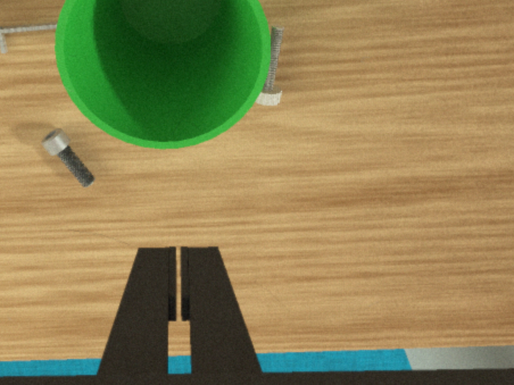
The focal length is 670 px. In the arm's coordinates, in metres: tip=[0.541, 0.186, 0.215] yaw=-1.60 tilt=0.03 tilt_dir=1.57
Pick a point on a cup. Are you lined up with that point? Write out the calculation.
Cup: at (163, 44)
Spot straight below the gripper: (187, 18)
Offset right in the picture ≈ -0.011 m
Offset up in the picture ≈ -0.012 m
Picture right, in the arm's axes = (cos(yaw), sin(yaw)) = (cos(-1.60), sin(-1.60)) = (-0.029, -1.000)
Picture up, in the arm's axes = (-sin(yaw), cos(yaw)) = (1.000, -0.029)
Move = offset right × picture right + offset up × picture up = -0.011 × (-0.029, -1.000) + (-0.012) × (1.000, -0.029) = (-0.012, 0.011) m
Goal = tip + move = (0.541, 0.186) + (-0.012, 0.011) = (0.529, 0.197) m
Length of the move = √((-0.012)² + 0.011²) = 0.016 m
Lined up (within 0.02 m)? 0.016 < 0.02, so yes
